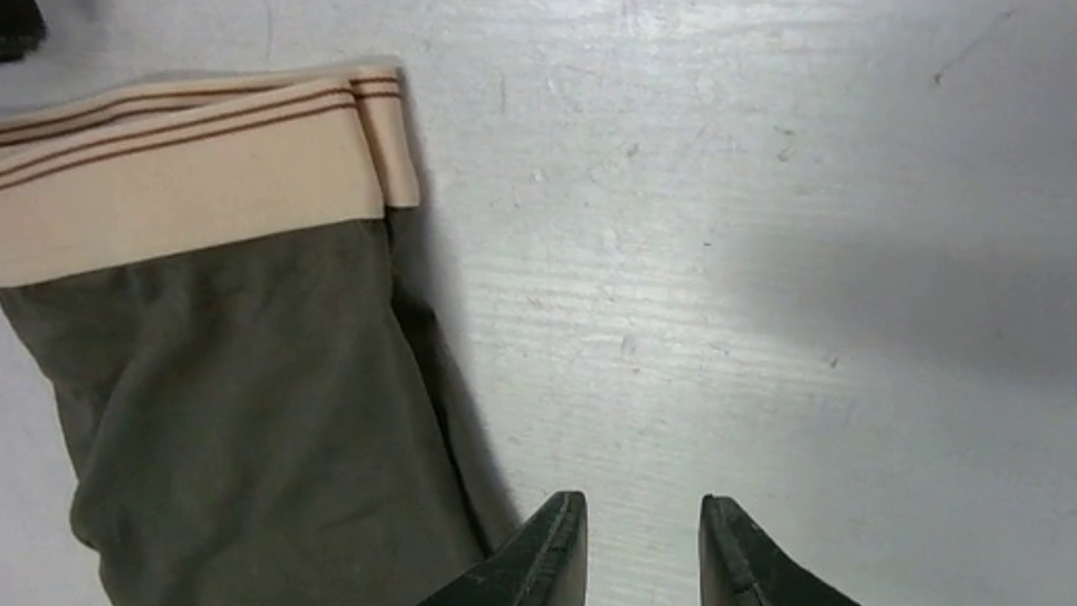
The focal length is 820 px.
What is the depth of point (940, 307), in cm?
19.5
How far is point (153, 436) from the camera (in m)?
0.271
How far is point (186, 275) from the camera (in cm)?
24.5
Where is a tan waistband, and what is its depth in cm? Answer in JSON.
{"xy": [128, 175], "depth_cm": 23.7}
